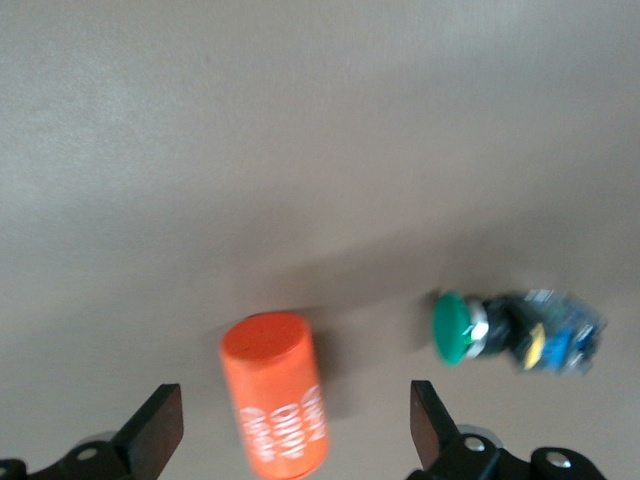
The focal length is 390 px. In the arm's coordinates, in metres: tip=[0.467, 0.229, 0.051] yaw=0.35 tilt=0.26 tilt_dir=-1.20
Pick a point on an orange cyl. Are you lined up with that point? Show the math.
Orange cyl: at (267, 357)
Going straight down, the gripper lands at: (301, 351)
Error right in the image ≈ -0.016 m
Error up in the image ≈ 0.002 m
Image right, in the arm's axes = (cos(yaw), sin(yaw)) = (cos(0.35), sin(0.35)) = (0.939, 0.343)
Image up, in the arm's axes = (-sin(yaw), cos(yaw)) = (-0.343, 0.939)
Move = error right × image right + error up × image up = -0.016 × (0.939, 0.343) + 0.002 × (-0.343, 0.939) = (-0.016, -0.004) m
New position = tip + move = (0.467, 0.229) + (-0.016, -0.004) = (0.451, 0.225) m
Length of the move = √((-0.016)² + (-0.004)²) = 0.016 m
Lined up (within 0.02 m)? 0.016 < 0.02, so yes
